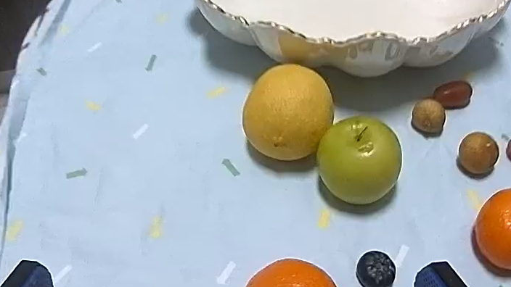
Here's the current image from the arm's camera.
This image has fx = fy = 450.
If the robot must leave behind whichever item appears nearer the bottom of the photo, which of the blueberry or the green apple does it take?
the green apple
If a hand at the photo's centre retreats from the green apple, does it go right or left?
left
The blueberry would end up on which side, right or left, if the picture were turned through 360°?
right
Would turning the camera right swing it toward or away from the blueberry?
toward
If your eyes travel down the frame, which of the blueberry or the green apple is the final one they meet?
the blueberry
